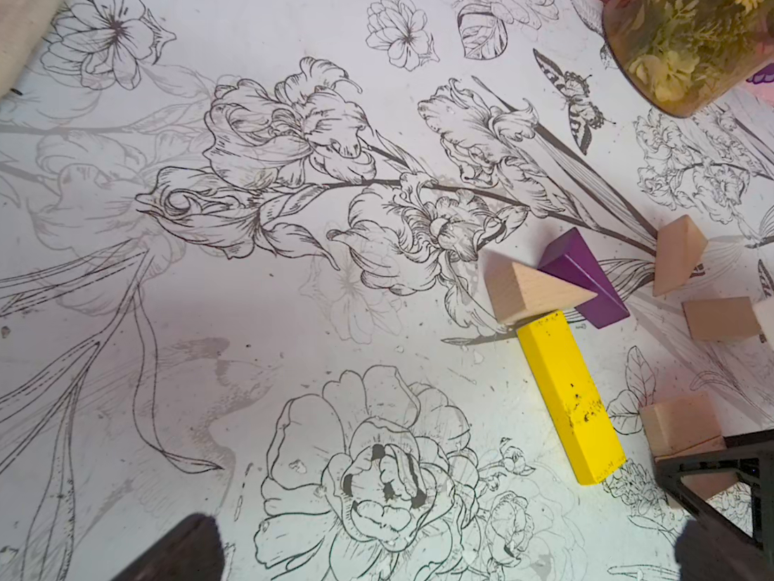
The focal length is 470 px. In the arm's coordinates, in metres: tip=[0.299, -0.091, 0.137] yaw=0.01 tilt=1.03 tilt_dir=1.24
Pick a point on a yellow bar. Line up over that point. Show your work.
Yellow bar: pixel (556, 361)
Going straight down, the gripper lands at: (302, 538)
Gap right in the image ≈ 0.131 m
Gap up in the image ≈ 0.085 m
Image right, in the arm's axes = (cos(yaw), sin(yaw)) = (cos(0.01), sin(0.01)) = (1.000, 0.010)
Image up, in the arm's axes = (-sin(yaw), cos(yaw)) = (-0.010, 1.000)
Move = gap right × image right + gap up × image up = 0.131 × (1.000, 0.010) + 0.085 × (-0.010, 1.000) = (0.130, 0.086) m
Goal = tip + move = (0.299, -0.091) + (0.130, 0.086) = (0.429, -0.005) m
Length of the move = √(0.130² + 0.086²) = 0.156 m
Lined up to begin with (within 0.02 m)? 0.156 ≥ 0.02, so no
